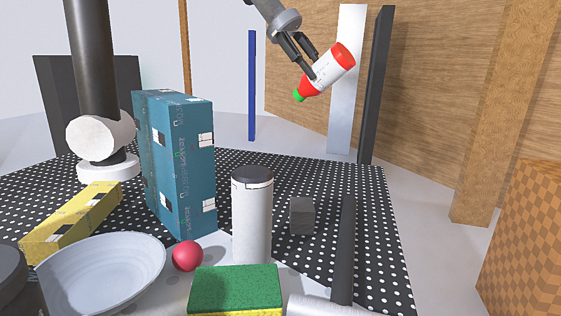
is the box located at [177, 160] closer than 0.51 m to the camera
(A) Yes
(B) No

A

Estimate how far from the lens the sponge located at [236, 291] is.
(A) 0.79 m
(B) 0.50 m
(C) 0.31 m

C

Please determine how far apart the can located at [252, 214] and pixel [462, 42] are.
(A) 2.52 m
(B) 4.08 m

A

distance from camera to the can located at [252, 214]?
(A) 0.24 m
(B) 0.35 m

B

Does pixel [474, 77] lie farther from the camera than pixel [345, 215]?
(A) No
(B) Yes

B

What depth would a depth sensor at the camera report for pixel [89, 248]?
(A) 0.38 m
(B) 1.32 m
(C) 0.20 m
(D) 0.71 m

A

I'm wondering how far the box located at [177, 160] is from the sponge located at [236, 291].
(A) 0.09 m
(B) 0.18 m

B

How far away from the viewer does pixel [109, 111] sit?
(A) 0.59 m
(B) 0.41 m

A

